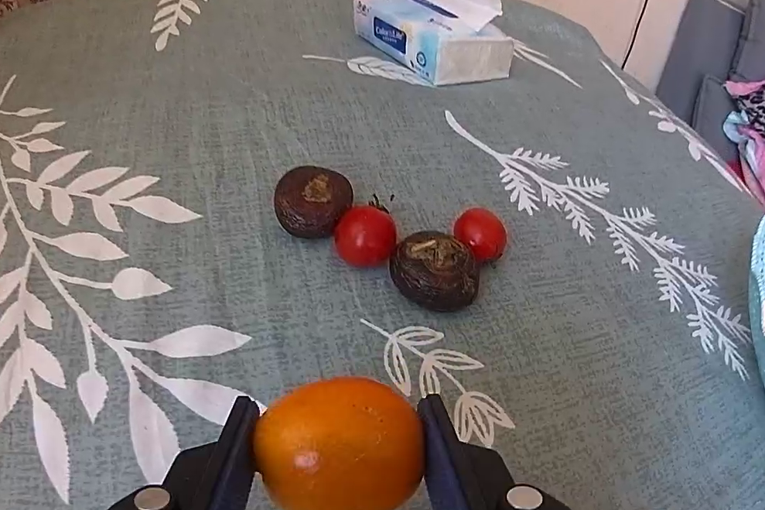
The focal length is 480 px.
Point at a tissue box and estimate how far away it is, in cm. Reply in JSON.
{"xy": [421, 35], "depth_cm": 32.8}
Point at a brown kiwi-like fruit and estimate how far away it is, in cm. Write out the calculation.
Position in the image: (310, 196)
Endpoints: (274, 201), (352, 201)
Apparent span = 352 - 274 = 78 px
Actual span ≈ 3.7 cm
Depth = focal length * actual span / apparent span = 480 * 3.7 / 78 = 22.8 cm
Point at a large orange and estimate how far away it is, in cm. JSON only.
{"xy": [336, 447], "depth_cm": 9.8}
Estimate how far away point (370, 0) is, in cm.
36.8
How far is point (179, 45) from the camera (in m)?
0.36
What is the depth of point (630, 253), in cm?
25.1
